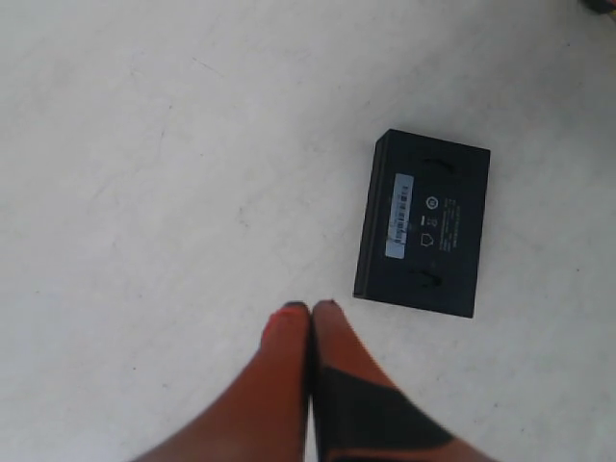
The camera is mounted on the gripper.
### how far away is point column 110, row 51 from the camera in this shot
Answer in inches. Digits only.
9.3

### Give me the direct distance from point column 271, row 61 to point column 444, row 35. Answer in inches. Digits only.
3.8

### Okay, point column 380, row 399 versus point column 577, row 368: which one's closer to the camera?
point column 380, row 399

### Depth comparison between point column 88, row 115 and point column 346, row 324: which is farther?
point column 88, row 115

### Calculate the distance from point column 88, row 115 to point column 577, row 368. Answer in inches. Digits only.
10.8

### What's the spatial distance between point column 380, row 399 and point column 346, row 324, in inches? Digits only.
1.1

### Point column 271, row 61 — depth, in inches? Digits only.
9.7

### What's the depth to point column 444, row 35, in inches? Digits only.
10.4

